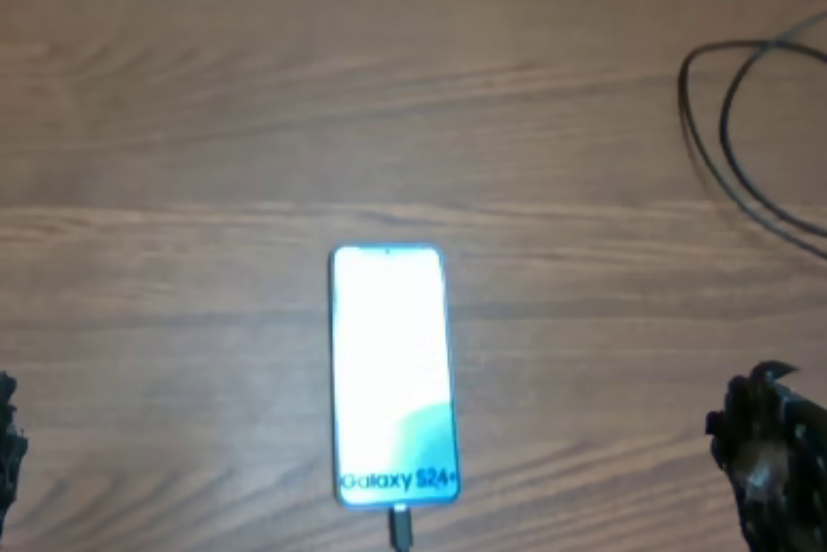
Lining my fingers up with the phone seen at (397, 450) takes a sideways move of 0.03 m to the right.
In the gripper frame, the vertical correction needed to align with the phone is 0.26 m down.
